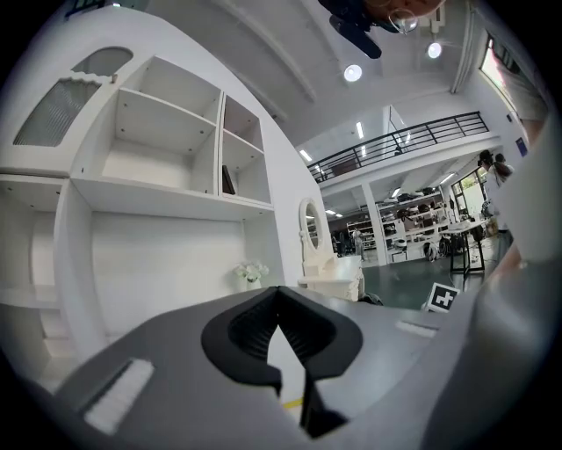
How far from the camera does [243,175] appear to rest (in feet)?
2.446

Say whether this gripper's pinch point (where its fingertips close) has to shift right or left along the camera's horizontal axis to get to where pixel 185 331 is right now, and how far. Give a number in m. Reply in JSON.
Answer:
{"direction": "left", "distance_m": 0.053}

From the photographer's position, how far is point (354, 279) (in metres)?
0.888

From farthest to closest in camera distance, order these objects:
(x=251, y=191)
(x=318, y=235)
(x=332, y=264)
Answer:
1. (x=318, y=235)
2. (x=332, y=264)
3. (x=251, y=191)

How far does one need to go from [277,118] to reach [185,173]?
17.833 ft

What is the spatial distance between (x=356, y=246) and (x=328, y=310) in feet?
21.574

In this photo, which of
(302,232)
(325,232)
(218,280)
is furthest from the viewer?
(325,232)

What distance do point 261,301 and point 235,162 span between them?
2.437 ft

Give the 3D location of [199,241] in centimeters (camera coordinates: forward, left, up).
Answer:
(54.3, 34.2, -8.8)

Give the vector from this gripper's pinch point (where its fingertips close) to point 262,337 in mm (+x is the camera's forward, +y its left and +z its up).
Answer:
(-28, 19, -35)

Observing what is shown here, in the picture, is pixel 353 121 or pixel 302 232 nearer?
pixel 302 232

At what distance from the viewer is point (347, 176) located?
142.16 inches

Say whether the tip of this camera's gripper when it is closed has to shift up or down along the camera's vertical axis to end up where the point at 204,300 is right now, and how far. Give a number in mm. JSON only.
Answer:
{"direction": "down", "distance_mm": 287}

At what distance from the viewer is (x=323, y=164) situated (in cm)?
434.0

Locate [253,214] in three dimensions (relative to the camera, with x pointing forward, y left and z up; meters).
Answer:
(0.626, 0.110, 0.037)

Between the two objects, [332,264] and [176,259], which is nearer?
[176,259]

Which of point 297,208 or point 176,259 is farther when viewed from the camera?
point 297,208

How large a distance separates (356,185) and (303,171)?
2575mm

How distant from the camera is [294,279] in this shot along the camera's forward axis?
1.057m

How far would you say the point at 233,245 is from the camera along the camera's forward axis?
678 mm

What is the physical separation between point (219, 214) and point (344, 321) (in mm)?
559

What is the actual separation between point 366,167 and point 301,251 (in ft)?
12.004

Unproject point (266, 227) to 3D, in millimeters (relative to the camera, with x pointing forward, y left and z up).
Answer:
(643, 48, -27)

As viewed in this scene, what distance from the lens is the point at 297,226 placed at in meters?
1.303

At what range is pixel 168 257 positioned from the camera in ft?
1.378

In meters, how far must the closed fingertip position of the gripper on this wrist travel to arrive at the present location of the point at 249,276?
0.437

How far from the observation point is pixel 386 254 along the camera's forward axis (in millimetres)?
3084
